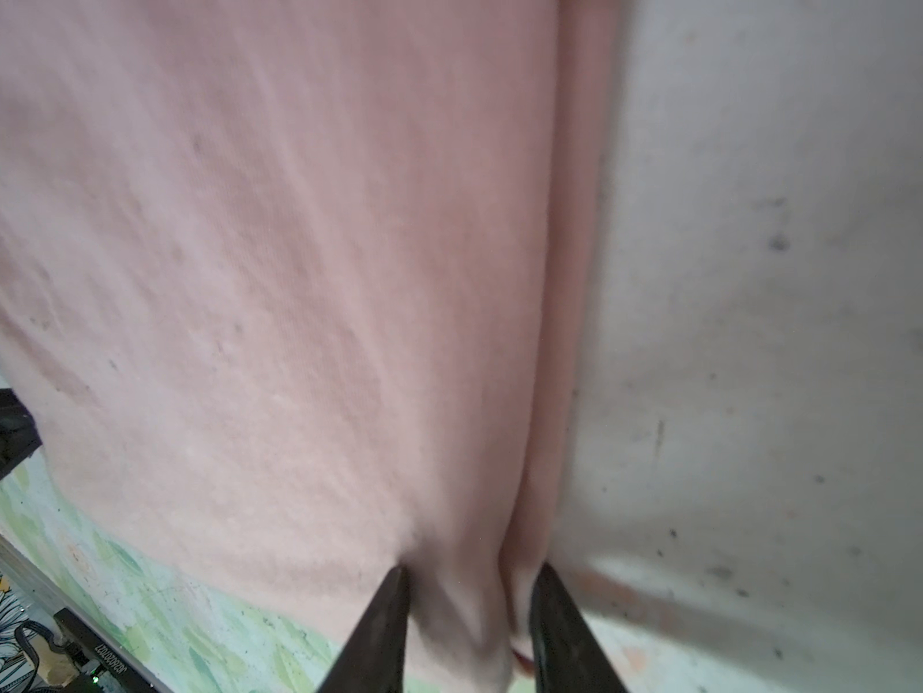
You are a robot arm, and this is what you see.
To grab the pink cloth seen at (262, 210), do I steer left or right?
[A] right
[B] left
[B]

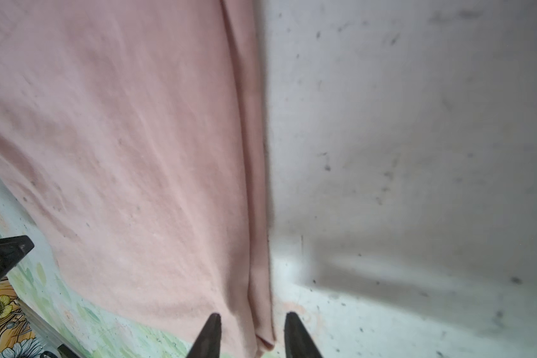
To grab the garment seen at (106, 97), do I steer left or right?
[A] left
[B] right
[A]

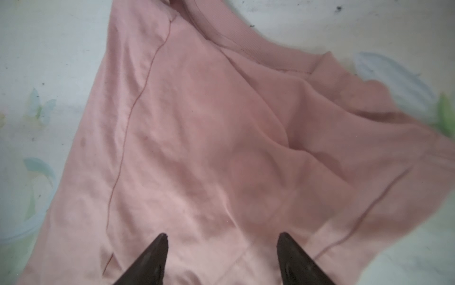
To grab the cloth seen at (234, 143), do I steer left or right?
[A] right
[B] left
[A]

